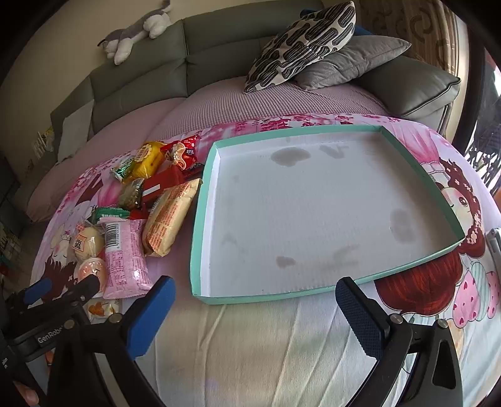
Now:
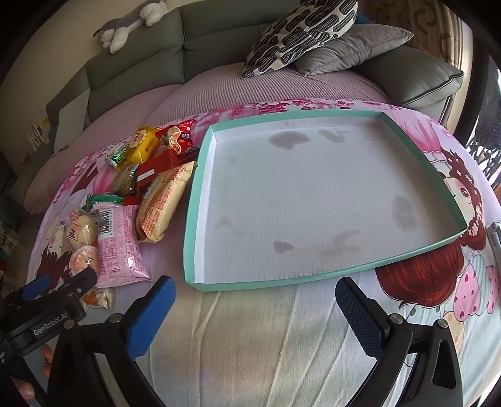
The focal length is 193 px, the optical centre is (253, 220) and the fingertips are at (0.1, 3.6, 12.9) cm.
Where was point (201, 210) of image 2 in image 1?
[206, 227]
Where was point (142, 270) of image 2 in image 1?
[148, 283]
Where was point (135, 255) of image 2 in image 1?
[142, 269]
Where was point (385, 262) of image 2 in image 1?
[384, 274]
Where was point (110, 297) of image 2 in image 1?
[116, 308]
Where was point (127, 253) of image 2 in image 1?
[134, 266]
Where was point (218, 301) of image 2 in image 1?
[223, 314]
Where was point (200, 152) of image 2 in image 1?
[204, 169]
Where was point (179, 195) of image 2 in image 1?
[185, 211]
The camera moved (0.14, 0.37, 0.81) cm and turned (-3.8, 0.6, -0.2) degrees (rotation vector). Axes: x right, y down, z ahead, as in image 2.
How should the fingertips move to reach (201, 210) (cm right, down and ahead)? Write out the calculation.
In image 1: (206, 227)
Lens distortion: small
With the camera's turn undone = (206, 227) rotated by (3.8, -0.6, 0.2) degrees = (204, 214)
Shift in y = 214 - 210 = 4 px, too small to triangulate
Depth by eye ≈ 20.1 cm
Right of the camera ≈ -5.6 cm
Down from the camera ≈ -1.1 cm
From the fingertips = (right, down, depth) - fingertips = (-5.6, -1.1, 20.1) - (0.1, 3.6, 12.9) = (-5.7, -4.7, 7.2) cm
Between the fingers? no
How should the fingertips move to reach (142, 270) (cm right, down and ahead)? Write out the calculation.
In image 1: (148, 283)
Lens distortion: too large to triangulate
Depth by eye ≈ 17.2 cm
Right of the camera ≈ -11.6 cm
Down from the camera ≈ 5.2 cm
From the fingertips = (right, down, depth) - fingertips = (-11.6, 5.2, 17.2) - (0.1, 3.6, 12.9) = (-11.7, 1.6, 4.3) cm
Between the fingers? no
